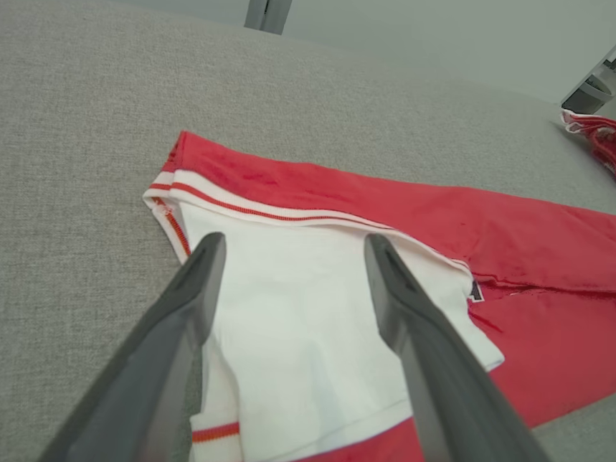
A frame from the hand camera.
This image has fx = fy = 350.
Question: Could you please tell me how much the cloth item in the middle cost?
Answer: Sorry, the photo can't show that.

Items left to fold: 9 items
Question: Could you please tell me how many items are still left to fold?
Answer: 9 items

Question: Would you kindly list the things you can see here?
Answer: I can see a red and white cloth item, a grey fabric-like surface, two dark gripper fingers, and another red and white item at the upper right.

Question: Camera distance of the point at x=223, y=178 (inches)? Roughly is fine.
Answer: Around 7 inches

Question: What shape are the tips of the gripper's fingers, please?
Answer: Rounded

